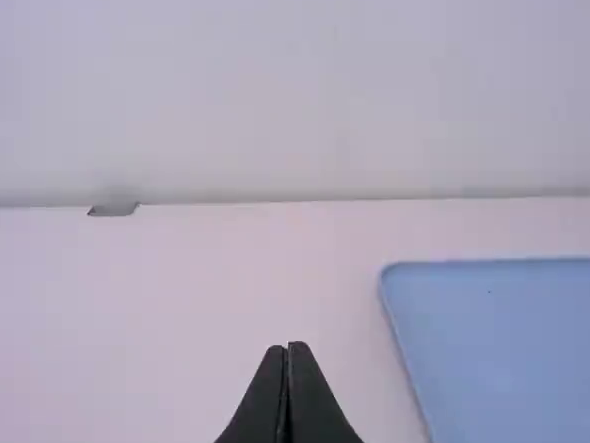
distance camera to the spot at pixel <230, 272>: 44.1 centimetres
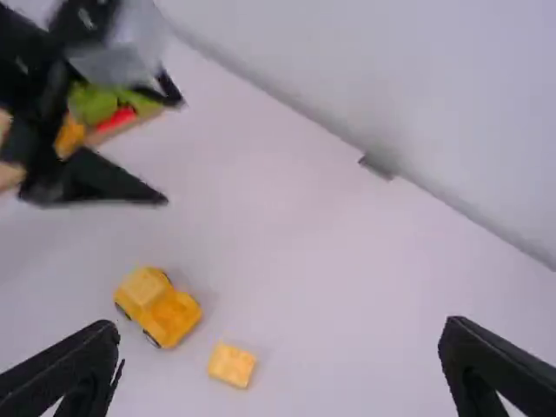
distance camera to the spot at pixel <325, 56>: 57.9 centimetres
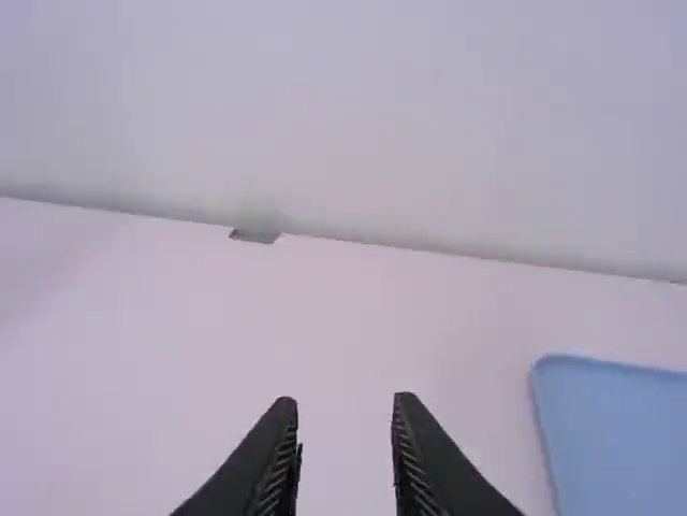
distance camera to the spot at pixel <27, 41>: 54.1 centimetres
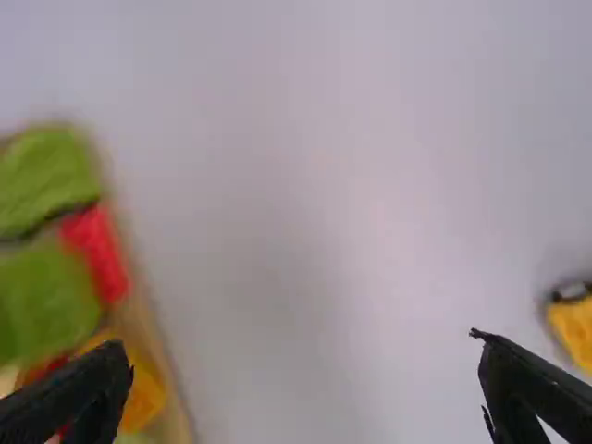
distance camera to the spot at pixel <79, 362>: 7.8 centimetres
